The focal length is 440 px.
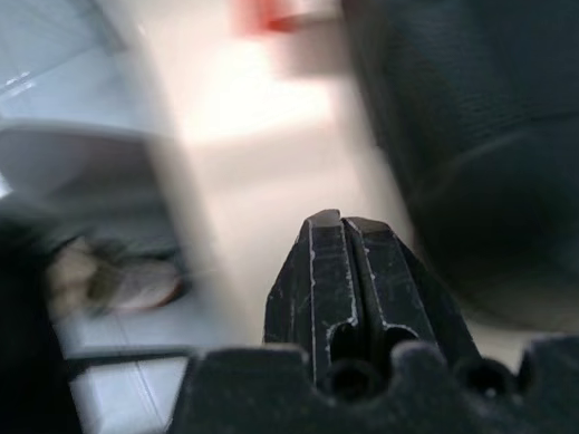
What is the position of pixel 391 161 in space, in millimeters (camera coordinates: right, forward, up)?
(29, 125, 16)

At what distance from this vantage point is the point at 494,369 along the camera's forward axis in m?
0.059

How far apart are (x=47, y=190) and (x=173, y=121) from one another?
20.8 cm

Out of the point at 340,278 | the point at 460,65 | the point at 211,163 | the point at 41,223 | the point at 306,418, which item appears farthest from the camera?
the point at 41,223

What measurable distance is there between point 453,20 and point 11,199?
28.3 cm

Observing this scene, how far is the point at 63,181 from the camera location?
31.6cm

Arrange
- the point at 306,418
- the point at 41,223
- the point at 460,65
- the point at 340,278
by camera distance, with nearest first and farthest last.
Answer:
the point at 306,418, the point at 340,278, the point at 460,65, the point at 41,223

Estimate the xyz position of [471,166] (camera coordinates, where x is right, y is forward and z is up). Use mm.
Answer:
(44, 105, 12)

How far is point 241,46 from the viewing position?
148mm

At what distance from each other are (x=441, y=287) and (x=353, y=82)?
0.085m

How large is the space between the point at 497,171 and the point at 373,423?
2.95 inches

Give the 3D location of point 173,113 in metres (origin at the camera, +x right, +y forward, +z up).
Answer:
(-0.036, 0.143, 0.033)

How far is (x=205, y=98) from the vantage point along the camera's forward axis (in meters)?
0.143

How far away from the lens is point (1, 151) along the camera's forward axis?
0.976 feet

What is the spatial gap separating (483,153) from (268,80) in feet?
0.237

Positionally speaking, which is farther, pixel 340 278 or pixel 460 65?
pixel 460 65

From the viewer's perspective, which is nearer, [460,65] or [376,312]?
[376,312]

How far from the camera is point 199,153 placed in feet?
0.447

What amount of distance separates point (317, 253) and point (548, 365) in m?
0.040

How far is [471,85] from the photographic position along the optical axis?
0.340ft

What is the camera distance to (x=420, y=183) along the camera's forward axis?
115mm

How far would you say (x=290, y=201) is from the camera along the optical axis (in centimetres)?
12.6
